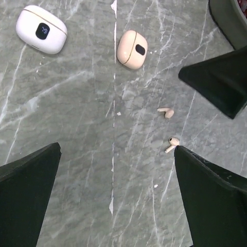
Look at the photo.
- grip width for the beige case seen at (131,49): 4.4 centimetres
- the beige case seen at (131,49) camera range: 28.9 centimetres
- the white case seen at (40,28) camera depth: 22.5 centimetres
